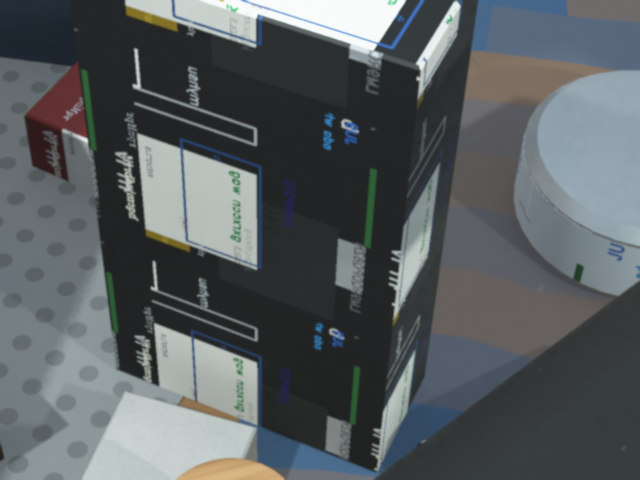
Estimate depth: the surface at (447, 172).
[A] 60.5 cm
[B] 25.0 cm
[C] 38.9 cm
C
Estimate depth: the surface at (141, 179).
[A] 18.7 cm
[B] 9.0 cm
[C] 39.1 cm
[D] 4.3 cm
C
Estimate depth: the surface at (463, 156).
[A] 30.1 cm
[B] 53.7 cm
B
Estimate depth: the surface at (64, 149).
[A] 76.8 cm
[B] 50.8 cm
B
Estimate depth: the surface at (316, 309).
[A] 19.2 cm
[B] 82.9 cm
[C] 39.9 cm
C
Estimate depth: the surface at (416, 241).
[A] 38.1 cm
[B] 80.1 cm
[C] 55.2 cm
A
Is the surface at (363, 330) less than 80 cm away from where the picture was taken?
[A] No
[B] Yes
B
